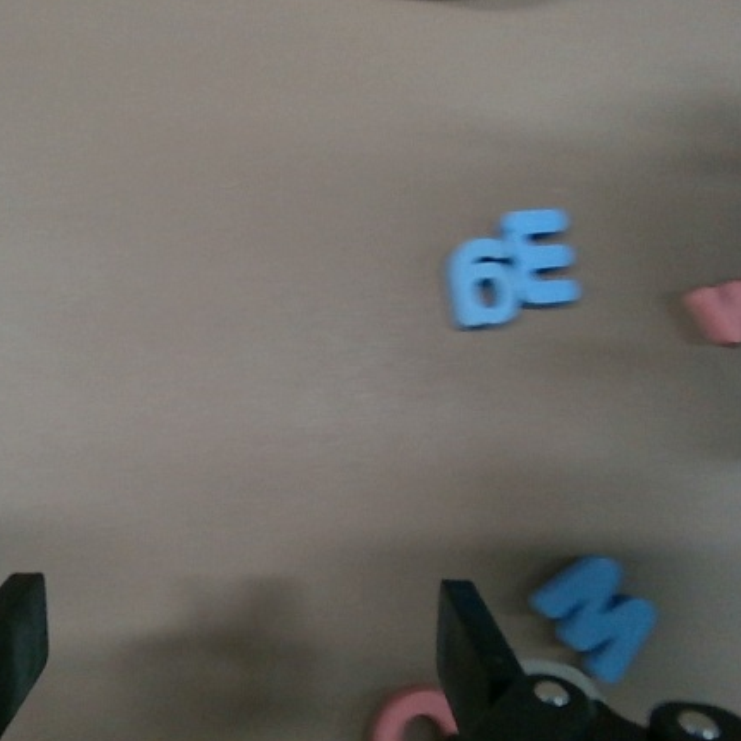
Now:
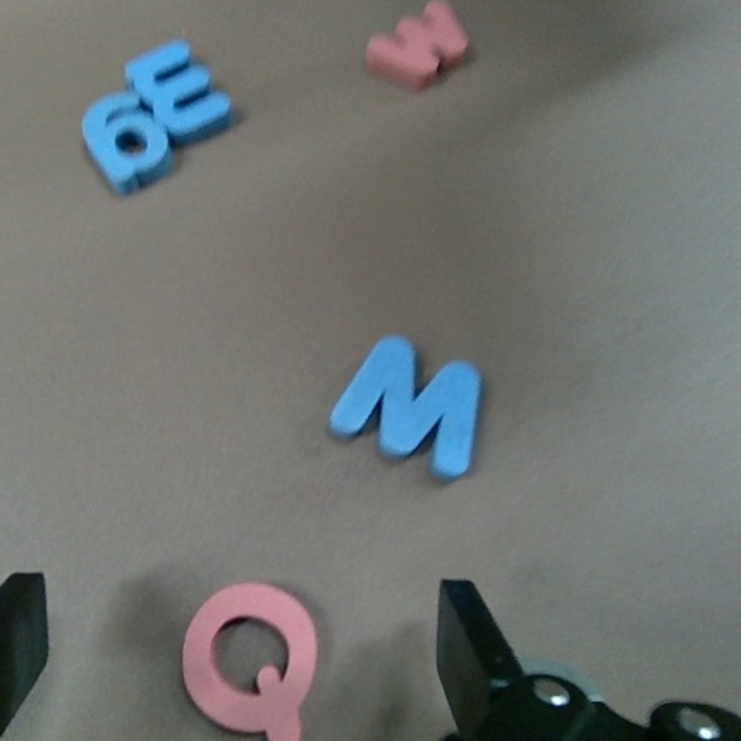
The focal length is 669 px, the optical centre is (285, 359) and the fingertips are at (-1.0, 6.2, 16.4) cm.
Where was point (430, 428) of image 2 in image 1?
[604, 641]
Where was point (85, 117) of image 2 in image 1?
[457, 251]
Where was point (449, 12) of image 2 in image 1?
out of view
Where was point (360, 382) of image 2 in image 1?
[569, 584]
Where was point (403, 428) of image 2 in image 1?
[585, 632]
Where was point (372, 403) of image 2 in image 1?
[574, 604]
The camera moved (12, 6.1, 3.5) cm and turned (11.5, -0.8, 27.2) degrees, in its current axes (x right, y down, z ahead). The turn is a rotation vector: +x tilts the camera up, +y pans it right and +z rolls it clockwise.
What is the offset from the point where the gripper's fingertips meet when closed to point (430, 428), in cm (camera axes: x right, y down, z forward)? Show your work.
Same point in image 1: (604, 641)
Lens distortion: small
With the camera's turn undone = (604, 641) rotated by (-11.5, 0.8, -27.2) degrees = (779, 607)
Parallax in x = 779 - 430 = 349 px
Pixels from centre = 779 - 285 = 494 px
Depth = (focal length · move right - pixels from centre · move ahead) / parallax = (669 · 12 - 494 · 3.5) / 349 = (8028 - 1729) / 349 = 6299 / 349 = 18.0 cm
Right of the camera = (x - centre x) · depth / focal length = (430 - 285) · 18.0 / 669 = 3.9 cm
Down from the camera = (y - centre y) · depth / focal length = (428 - 359) · 18.0 / 669 = 1.9 cm
Offset = (right, down, depth) - fingertips = (3.9, 1.9, 18.0) - (-1.0, 6.2, 16.4) = (4.9, -4.3, 1.6) cm
Between the fingers? no
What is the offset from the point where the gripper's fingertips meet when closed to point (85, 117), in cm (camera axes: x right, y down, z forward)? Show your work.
Same point in image 1: (457, 251)
Lens distortion: small
With the camera's turn undone = (457, 251) rotated by (-11.5, 0.8, -27.2) degrees = (426, 314)
Parallax in x = 426 - 85 = 341 px
Pixels from centre = 426 - 285 = 141 px
Depth = (focal length · move right - pixels from centre · move ahead) / parallax = (669 · 12 - 141 · 3.5) / 341 = (8028 - 493.5) / 341 = 7534.5 / 341 = 22.1 cm
Right of the camera = (x - centre x) · depth / focal length = (85 - 285) · 22.1 / 669 = -6.6 cm
Down from the camera = (y - centre y) · depth / focal length = (117 - 359) · 22.1 / 669 = -8.0 cm
Offset = (right, down, depth) - fingertips = (-6.6, -8.0, 22.1) - (-1.0, 6.2, 16.4) = (-5.6, -14.2, 5.7) cm
Between the fingers? no
